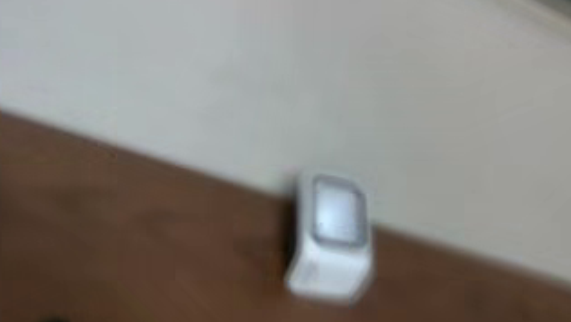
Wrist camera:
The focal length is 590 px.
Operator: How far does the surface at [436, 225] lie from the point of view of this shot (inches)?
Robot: 33.2 in
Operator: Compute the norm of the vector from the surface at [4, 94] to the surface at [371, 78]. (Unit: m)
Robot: 0.410 m
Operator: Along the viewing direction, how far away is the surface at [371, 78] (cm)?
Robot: 67.6 cm
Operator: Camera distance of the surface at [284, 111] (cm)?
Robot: 70.4 cm
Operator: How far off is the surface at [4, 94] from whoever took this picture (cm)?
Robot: 68.4 cm
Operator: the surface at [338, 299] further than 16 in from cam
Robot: yes
